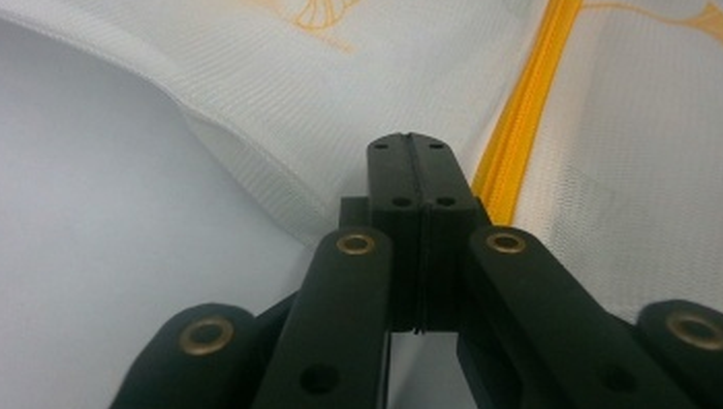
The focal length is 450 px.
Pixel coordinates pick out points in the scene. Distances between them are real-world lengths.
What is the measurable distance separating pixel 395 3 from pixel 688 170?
92mm

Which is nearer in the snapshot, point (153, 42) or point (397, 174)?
point (397, 174)

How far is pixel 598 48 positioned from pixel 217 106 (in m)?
0.109

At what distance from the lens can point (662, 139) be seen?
0.110 m

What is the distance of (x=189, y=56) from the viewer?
0.390 ft

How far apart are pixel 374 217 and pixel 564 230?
51 mm

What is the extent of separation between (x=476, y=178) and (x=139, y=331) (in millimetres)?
83

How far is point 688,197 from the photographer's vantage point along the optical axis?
0.103 meters

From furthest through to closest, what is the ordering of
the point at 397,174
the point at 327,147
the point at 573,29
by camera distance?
the point at 573,29, the point at 327,147, the point at 397,174

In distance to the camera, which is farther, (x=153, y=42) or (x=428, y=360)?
(x=153, y=42)

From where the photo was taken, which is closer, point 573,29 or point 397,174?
point 397,174

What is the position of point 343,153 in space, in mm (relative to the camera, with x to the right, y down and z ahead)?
(-4, -12, 109)

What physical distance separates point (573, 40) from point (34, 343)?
0.517 feet

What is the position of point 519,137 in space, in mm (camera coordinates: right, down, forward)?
(39, -17, 109)

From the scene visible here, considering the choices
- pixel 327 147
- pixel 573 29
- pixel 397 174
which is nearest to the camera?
pixel 397 174

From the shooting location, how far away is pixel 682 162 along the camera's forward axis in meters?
0.107

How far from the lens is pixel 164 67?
116 mm

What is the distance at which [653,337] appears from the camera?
56mm

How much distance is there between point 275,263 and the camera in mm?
105

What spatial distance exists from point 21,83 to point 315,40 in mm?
83

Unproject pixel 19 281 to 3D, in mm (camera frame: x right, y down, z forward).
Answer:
(-78, 18, 105)

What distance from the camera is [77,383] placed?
9.6 cm

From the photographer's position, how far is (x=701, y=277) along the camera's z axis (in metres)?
0.096
